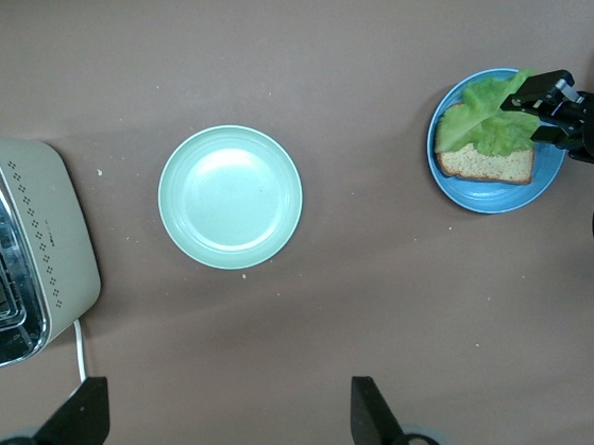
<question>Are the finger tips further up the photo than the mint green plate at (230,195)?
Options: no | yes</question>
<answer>no</answer>
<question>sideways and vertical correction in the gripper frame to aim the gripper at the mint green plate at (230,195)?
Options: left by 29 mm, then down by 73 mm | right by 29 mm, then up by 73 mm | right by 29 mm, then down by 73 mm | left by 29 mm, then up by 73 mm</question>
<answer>left by 29 mm, then up by 73 mm</answer>
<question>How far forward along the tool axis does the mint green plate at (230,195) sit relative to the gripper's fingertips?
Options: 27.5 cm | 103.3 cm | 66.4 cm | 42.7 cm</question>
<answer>42.7 cm</answer>
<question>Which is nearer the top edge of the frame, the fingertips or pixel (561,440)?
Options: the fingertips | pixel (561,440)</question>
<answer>the fingertips</answer>
